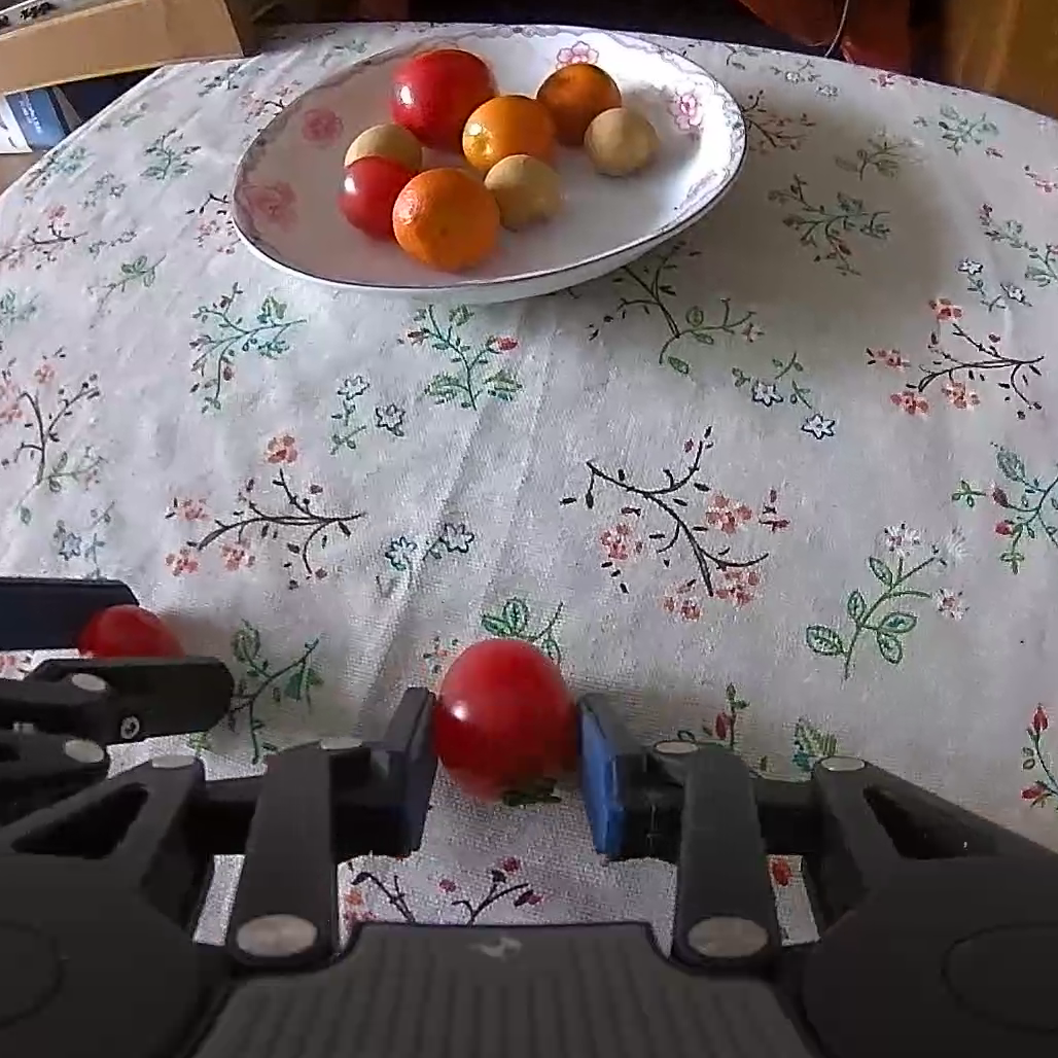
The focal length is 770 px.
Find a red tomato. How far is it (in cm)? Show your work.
Location: (507, 729)
Endpoints: (476, 643), (523, 783)
Apparent size = √((523 - 476)² + (783 - 643)²) = 148 px
True size ≈ 2.8 cm
Distance = focal length · true size / apparent size = 770 · 2.8 / 148 = 14.6 cm
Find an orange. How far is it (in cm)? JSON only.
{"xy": [445, 218], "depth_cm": 22.3}
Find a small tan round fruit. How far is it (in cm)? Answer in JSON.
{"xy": [525, 185], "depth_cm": 23.7}
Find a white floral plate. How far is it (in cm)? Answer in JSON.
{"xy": [285, 200], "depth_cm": 26.1}
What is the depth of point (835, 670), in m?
0.17
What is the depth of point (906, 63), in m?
0.38
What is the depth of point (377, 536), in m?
0.21
